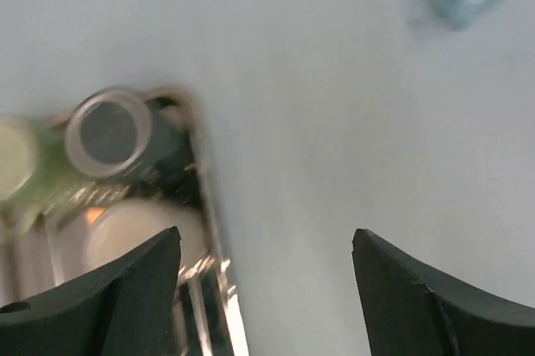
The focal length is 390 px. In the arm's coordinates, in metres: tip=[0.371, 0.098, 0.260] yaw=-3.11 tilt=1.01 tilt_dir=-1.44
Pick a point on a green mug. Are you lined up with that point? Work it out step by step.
Green mug: at (23, 177)
Where the gripper would land if lowered straight down: (306, 238)
Error right in the picture ~ -0.242 m
Error up in the picture ~ 0.055 m
Picture right, in the arm's axes = (cos(yaw), sin(yaw)) = (cos(-3.11), sin(-3.11)) = (-1.000, -0.032)
Picture up, in the arm's axes = (-sin(yaw), cos(yaw)) = (0.032, -1.000)
Move = error right * picture right + error up * picture up = -0.242 * (-1.000, -0.032) + 0.055 * (0.032, -1.000) = (0.244, -0.047) m
New position = tip + move = (0.371, 0.098) + (0.244, -0.047) = (0.615, 0.051) m
Length of the move = sqrt(0.244**2 + (-0.047)**2) = 0.248 m
Lined up (within 0.02 m)? 0.248 >= 0.02, so no
